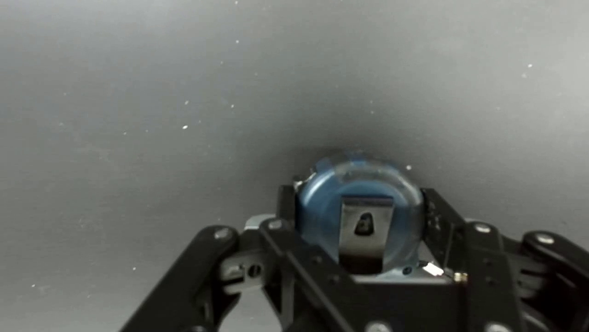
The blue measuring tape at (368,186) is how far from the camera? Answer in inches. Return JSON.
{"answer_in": 6}
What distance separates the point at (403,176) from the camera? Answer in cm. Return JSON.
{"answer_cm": 15}
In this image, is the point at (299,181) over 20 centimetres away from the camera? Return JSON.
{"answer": false}
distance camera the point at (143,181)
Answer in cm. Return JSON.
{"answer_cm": 19}
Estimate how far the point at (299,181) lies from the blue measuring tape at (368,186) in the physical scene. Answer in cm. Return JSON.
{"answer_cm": 3}
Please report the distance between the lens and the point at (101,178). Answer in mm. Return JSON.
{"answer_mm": 191}
